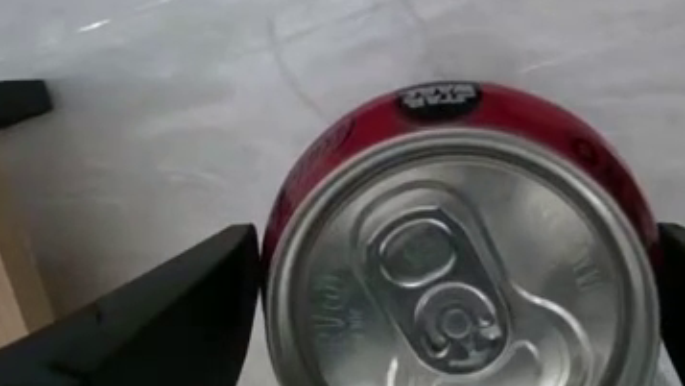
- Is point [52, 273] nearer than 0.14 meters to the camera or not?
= no
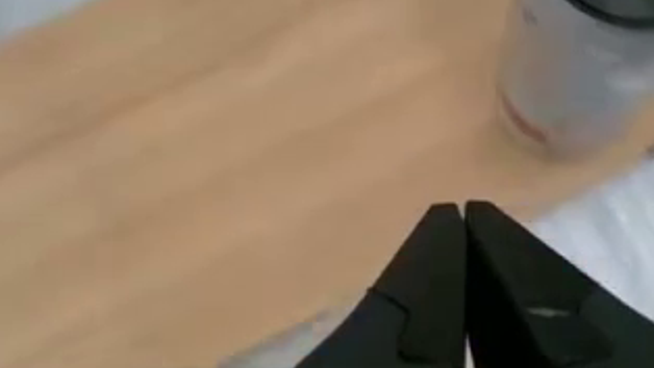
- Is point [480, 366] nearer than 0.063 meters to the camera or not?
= no
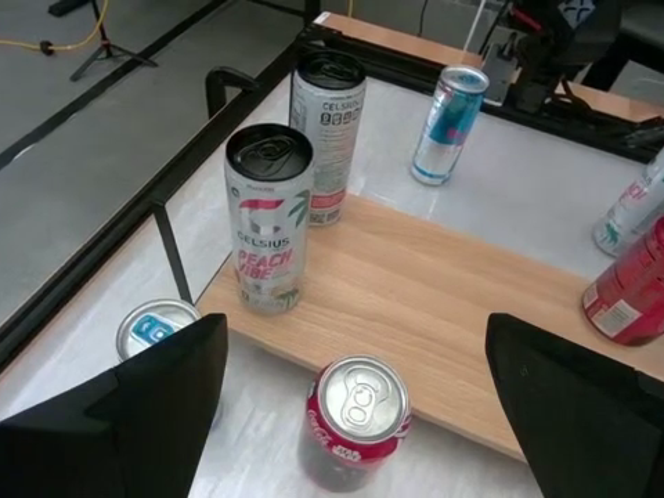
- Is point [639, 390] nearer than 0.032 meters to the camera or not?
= no
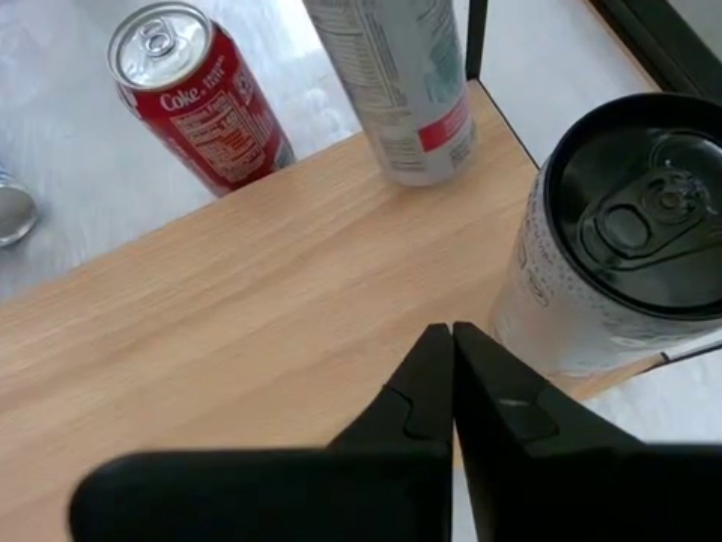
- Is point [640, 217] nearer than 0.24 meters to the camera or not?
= yes
